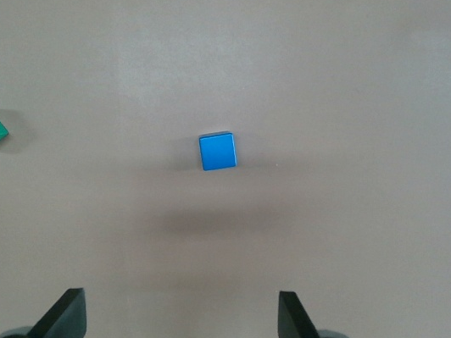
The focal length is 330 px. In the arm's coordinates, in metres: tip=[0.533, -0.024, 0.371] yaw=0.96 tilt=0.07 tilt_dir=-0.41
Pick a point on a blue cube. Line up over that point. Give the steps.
Blue cube: pixel (218, 151)
Going straight down, the gripper lands at: (193, 171)
Gap right in the picture ~ 0.037 m
Gap up in the picture ~ 0.038 m
Picture right, in the arm's axes = (cos(yaw), sin(yaw)) = (cos(0.96), sin(0.96)) = (0.574, 0.819)
Picture up, in the arm's axes = (-sin(yaw), cos(yaw)) = (-0.819, 0.574)
Move = gap right * picture right + gap up * picture up = 0.037 * (0.574, 0.819) + 0.038 * (-0.819, 0.574) = (-0.010, 0.052) m
New position = tip + move = (0.533, -0.024) + (-0.010, 0.052) = (0.523, 0.028) m
Distance to move = sqrt((-0.010)**2 + 0.052**2) = 0.053 m
Lined up before the move (within 0.02 m)? 0.053 >= 0.02, so no
